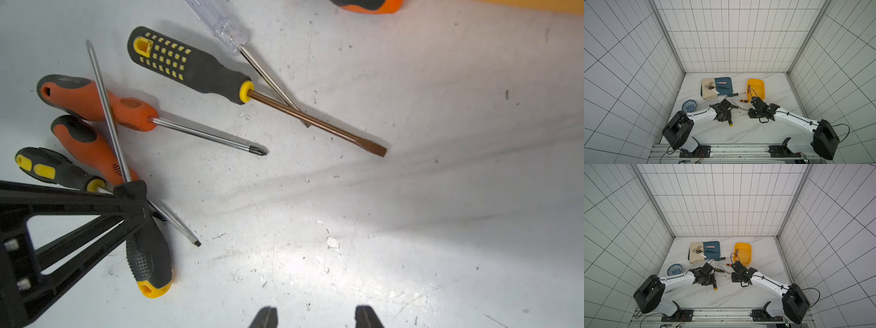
Suppose you drive the end effector forward by 0.2 metres. Would you still come up short of the black screwdriver near (146, 252)? Write 1 for yes and 0 for no.
Answer:
0
need to line the fingers up with the black screwdriver near (146, 252), which way, left or right?
Answer:
Left
